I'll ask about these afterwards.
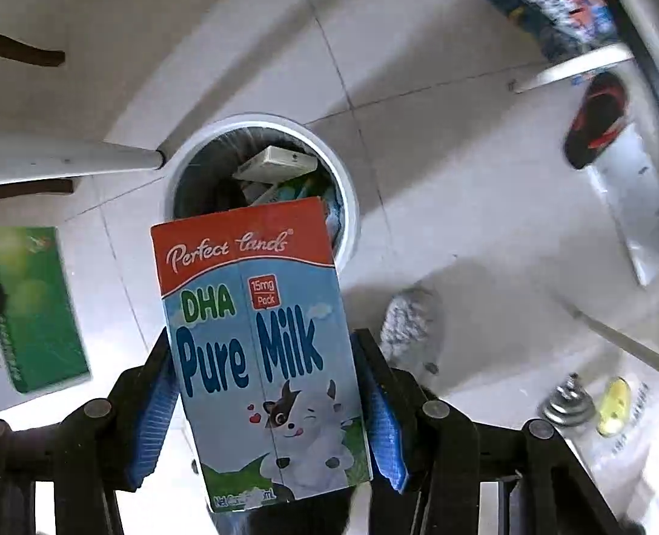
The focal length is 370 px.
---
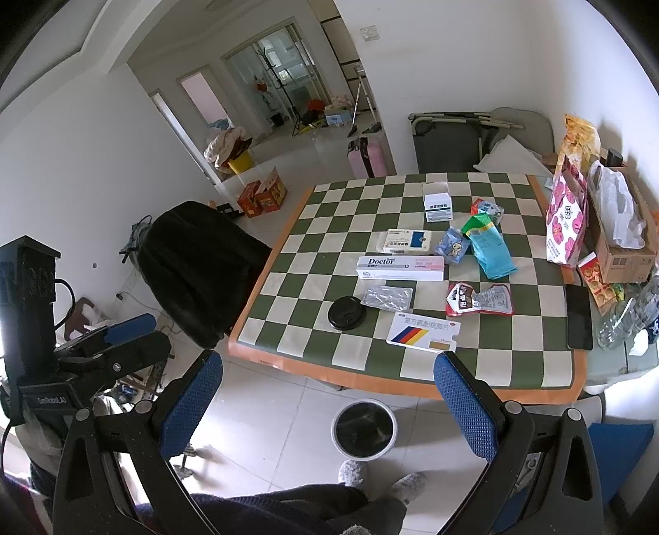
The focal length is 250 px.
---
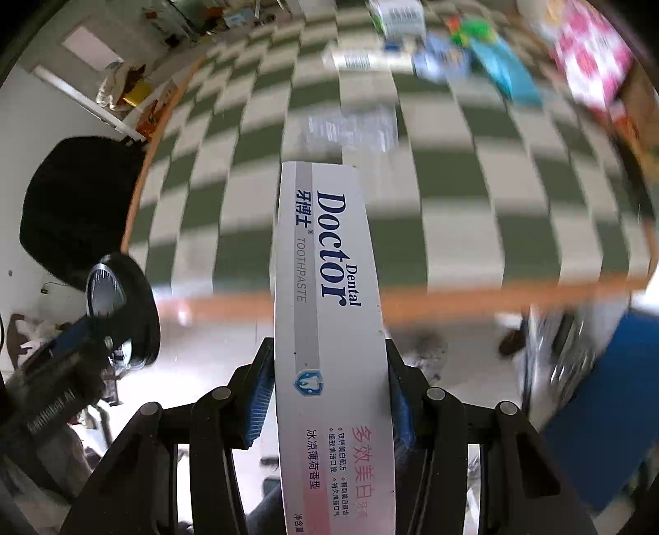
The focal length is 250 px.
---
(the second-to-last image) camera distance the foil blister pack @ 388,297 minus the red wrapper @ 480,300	9 centimeters
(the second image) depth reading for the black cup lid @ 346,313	48 centimeters
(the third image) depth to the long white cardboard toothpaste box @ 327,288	12 centimeters
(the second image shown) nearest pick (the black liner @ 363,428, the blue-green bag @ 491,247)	the blue-green bag
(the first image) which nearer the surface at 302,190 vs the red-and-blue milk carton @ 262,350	the red-and-blue milk carton @ 262,350
